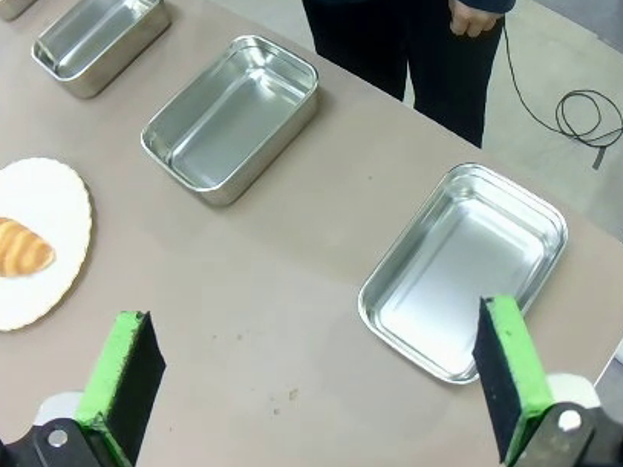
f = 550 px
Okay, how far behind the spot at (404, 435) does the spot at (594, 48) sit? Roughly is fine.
112 centimetres.

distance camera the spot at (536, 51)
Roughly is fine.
162 centimetres.

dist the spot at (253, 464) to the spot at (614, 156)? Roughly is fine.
141 centimetres.

